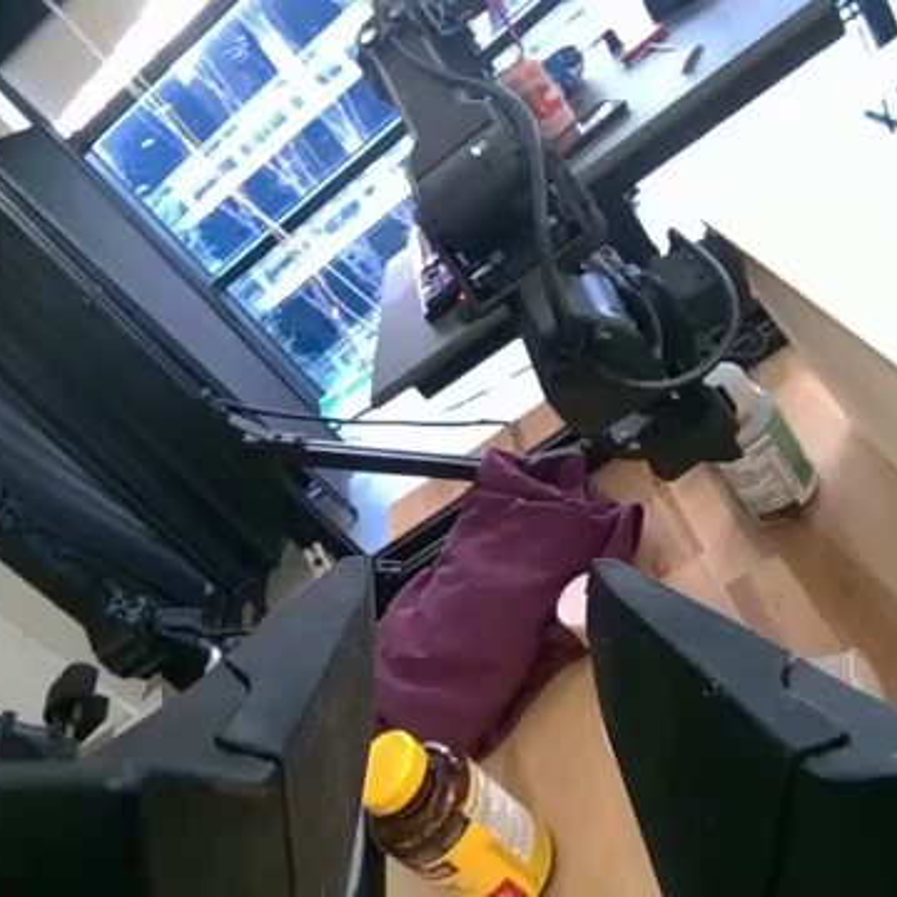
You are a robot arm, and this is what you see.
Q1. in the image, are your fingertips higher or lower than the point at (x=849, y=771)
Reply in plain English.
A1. In the image, the fingertips appear higher than the point at (x=849, y=771).

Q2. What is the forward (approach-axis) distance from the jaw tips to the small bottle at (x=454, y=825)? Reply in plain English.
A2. About 265 mm.

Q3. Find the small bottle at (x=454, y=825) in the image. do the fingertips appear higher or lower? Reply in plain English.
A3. The fingertips are higher in the image.

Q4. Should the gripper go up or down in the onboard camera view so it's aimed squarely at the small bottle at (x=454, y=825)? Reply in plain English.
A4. Shift down.

